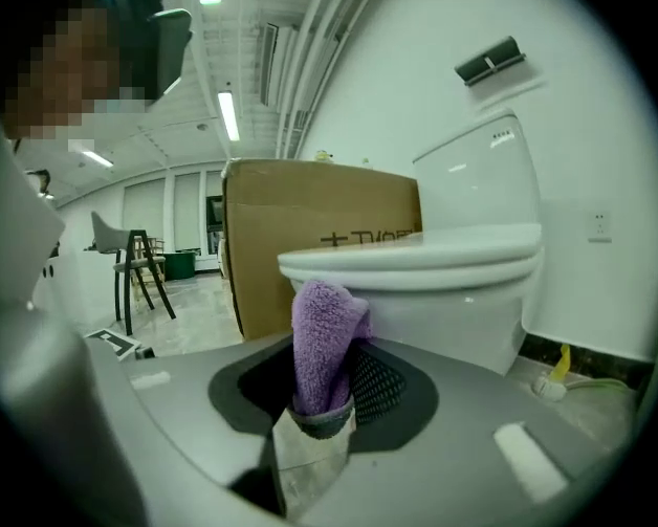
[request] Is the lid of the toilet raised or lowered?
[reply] The lid of the toilet is lowered.
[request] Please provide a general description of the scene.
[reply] A gripper holds a fluffy purple cloth in front of a white toilet, which stands beside a large cardboard box in a bright indoor space. A chair and other furnishings are visible in the background on the left, beneath ceiling lights. Part of a person, with the face pixelated, appears at the upper left.
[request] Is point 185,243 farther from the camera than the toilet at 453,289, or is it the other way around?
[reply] point 185,243
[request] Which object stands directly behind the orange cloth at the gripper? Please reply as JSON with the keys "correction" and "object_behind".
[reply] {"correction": "The cloth is purple, not orange.", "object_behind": "white toilet"}
